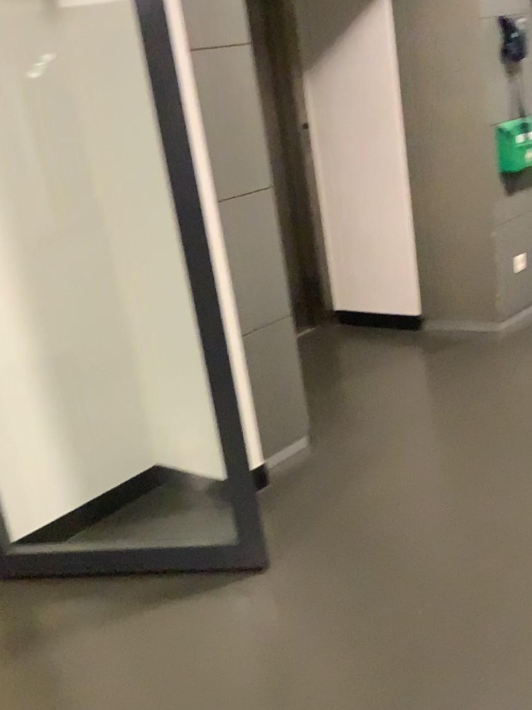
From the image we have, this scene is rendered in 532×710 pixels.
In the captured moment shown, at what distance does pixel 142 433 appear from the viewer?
352 centimetres

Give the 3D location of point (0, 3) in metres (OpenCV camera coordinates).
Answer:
(-0.86, -1.14, 3.01)

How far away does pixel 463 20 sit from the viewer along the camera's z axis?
4555 millimetres

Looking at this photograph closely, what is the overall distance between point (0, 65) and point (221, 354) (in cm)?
121

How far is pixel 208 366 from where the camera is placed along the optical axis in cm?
278

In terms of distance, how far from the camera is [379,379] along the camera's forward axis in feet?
14.4

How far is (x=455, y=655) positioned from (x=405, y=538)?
638 millimetres

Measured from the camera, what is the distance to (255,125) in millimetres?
3460

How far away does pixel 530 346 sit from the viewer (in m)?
4.49

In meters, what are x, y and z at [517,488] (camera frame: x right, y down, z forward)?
(0.87, 0.46, 3.05)

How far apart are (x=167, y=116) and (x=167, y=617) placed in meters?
1.48

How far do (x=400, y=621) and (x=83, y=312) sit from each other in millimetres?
1647

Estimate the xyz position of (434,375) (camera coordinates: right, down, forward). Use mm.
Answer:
(821, 99, 4327)

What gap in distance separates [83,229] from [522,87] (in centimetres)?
257

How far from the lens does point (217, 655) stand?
2429 millimetres

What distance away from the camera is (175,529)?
3.22m

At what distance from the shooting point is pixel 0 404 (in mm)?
3076

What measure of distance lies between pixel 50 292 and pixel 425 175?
247cm
